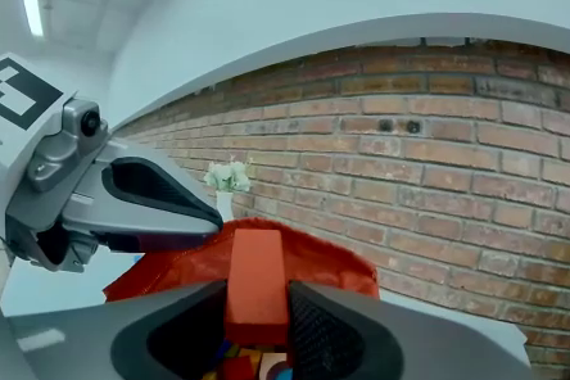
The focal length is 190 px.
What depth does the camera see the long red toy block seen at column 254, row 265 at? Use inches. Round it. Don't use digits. Four inches
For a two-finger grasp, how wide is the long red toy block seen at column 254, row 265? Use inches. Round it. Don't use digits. One inch
